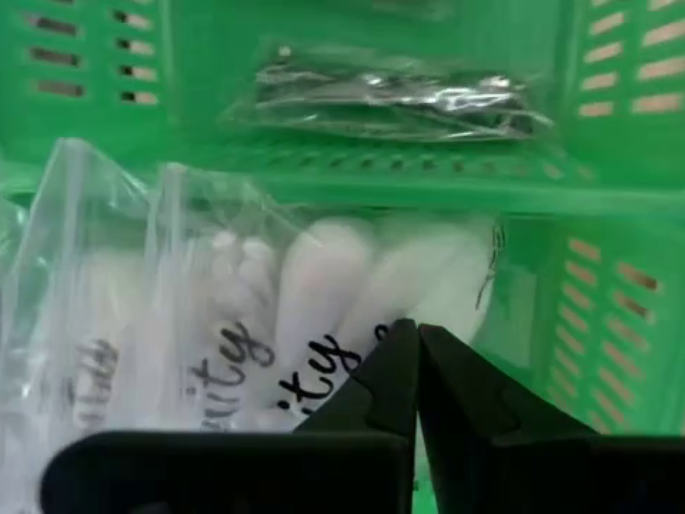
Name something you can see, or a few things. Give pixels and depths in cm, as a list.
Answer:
- green tray (630, 257): 10.4 cm

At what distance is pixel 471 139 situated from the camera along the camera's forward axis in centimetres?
12.3

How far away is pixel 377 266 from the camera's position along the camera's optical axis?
4.01 inches

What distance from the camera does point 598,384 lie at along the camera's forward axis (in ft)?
0.386

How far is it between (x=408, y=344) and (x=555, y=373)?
80mm

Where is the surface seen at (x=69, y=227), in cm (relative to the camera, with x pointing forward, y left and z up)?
(10.2, 5.8, 0.6)

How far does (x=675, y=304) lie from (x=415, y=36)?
0.319 feet

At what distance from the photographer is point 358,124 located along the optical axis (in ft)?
0.414

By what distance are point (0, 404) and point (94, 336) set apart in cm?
2.6

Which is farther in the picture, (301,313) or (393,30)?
(393,30)

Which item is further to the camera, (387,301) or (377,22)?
(377,22)

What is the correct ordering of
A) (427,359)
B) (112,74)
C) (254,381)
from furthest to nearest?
(112,74) → (254,381) → (427,359)

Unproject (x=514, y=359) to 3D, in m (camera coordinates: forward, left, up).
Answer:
(0.151, -0.058, -0.034)

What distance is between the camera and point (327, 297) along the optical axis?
0.101 meters

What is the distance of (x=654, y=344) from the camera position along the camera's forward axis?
9.7 cm

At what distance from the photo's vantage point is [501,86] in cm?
12.4

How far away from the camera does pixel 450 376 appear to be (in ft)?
0.240

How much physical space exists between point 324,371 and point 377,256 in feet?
0.094
